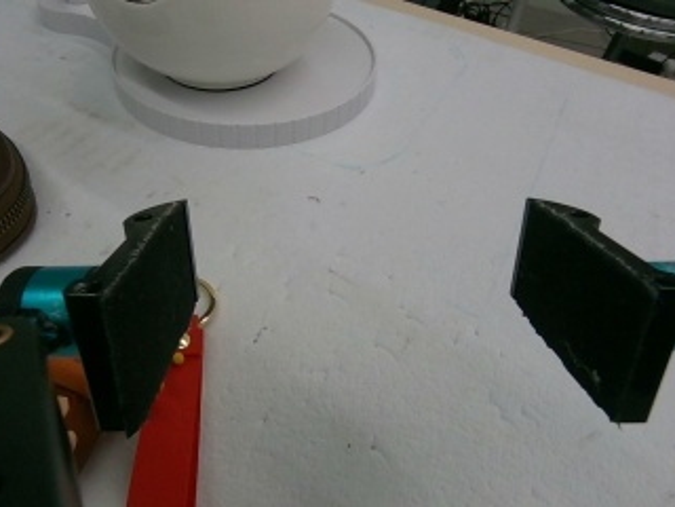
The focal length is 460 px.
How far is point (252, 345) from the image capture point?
0.169 m

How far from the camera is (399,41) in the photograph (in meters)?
0.340

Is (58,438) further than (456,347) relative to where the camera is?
No

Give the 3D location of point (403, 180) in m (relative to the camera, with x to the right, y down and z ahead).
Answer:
(0.034, -0.037, 0.238)

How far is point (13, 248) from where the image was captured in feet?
0.621

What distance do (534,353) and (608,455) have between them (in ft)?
0.129

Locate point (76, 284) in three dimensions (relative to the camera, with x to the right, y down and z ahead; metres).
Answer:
(-0.044, 0.005, 0.074)

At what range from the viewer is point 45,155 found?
0.751 feet

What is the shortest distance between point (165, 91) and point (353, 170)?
11.4cm

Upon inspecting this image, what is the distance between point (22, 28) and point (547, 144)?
36.0cm

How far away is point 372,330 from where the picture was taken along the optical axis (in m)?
0.178

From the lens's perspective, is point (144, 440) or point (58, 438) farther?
point (144, 440)

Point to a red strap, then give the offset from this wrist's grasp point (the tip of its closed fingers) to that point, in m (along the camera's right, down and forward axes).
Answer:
[171, 423], offset (-0.056, 0.045, 0.030)

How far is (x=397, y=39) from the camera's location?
1.122 ft

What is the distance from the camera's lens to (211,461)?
14.2 cm

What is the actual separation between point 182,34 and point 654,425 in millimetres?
245

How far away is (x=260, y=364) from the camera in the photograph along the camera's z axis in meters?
0.165

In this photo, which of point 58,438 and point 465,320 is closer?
point 58,438
